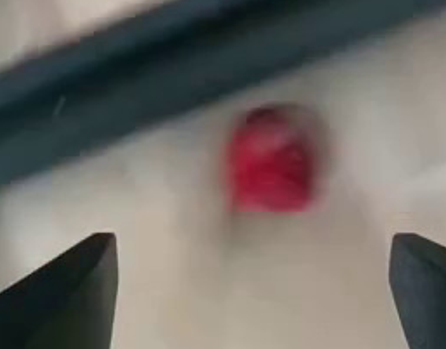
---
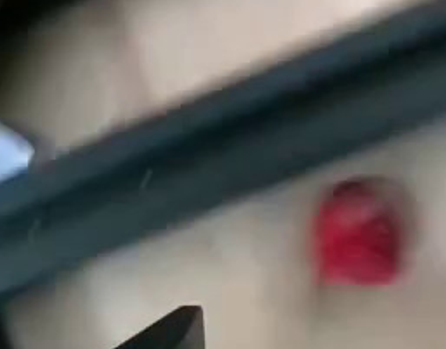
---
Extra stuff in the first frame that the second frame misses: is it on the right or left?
right
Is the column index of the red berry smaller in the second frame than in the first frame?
no
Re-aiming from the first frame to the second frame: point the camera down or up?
up
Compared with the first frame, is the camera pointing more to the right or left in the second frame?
left
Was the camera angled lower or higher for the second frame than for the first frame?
higher
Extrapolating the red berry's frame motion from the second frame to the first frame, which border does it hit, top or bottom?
top
